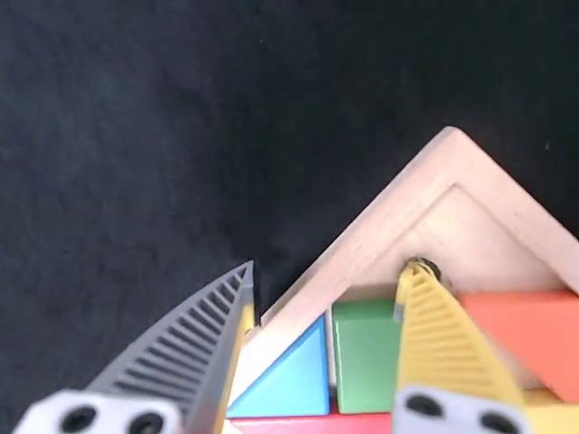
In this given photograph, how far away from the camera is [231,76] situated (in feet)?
0.343

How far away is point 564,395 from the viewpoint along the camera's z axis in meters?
0.117

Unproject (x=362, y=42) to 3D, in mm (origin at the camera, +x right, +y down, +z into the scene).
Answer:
(20, -41, 99)

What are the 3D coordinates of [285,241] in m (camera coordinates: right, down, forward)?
(0.002, 0.009, 0.118)

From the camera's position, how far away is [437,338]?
0.093 m

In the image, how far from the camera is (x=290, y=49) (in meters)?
0.101

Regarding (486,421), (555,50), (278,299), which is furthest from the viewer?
(278,299)

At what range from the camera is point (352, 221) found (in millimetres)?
115

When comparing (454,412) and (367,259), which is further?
(367,259)

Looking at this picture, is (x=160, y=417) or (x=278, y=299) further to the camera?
(x=278, y=299)

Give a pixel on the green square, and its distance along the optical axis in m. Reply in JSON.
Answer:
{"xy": [362, 349], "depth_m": 0.118}

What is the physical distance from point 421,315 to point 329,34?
0.234 feet

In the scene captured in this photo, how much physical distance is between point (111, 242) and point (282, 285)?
0.052m

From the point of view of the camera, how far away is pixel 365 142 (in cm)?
10.7

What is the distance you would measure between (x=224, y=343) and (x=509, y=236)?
0.079 meters

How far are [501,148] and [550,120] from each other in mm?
12

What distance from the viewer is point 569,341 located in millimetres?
111

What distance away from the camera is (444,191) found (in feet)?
0.342
